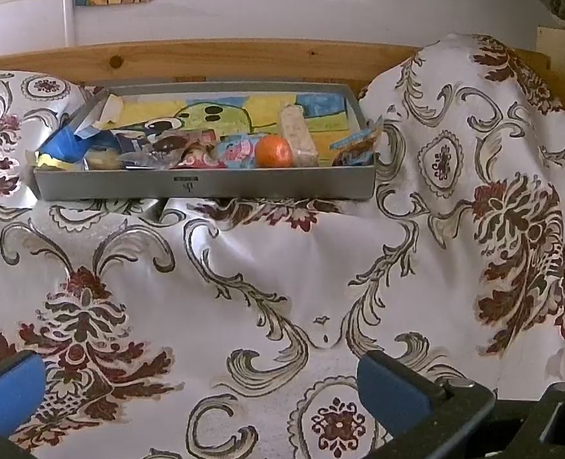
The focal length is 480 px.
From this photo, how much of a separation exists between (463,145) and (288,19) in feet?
1.277

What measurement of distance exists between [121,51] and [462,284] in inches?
21.58

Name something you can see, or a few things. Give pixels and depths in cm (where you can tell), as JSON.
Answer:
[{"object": "blue wrapper", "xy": [62, 147], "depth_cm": 51.0}, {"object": "pale bar", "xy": [296, 133]}, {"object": "wooden bed rail", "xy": [248, 55], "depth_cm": 65.6}]

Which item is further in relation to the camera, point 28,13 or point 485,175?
point 28,13

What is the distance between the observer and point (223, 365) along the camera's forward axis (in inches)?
13.37

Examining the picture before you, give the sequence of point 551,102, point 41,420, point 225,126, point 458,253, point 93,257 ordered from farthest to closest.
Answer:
point 225,126, point 551,102, point 458,253, point 93,257, point 41,420

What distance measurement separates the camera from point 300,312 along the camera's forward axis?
387 mm

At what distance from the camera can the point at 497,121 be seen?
441 millimetres

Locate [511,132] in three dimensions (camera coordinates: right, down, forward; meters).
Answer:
(0.217, -0.090, 0.411)

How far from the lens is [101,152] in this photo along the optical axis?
19.20 inches

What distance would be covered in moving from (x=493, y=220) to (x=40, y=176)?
1.435 feet

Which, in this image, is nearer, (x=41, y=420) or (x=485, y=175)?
(x=41, y=420)

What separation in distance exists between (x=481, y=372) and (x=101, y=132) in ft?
1.686

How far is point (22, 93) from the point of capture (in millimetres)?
536

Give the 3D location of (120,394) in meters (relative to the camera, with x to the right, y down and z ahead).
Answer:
(-0.110, 0.116, 0.309)

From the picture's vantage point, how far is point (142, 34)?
692mm

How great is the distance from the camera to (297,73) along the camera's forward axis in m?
0.669

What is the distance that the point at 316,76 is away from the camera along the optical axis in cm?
67.0
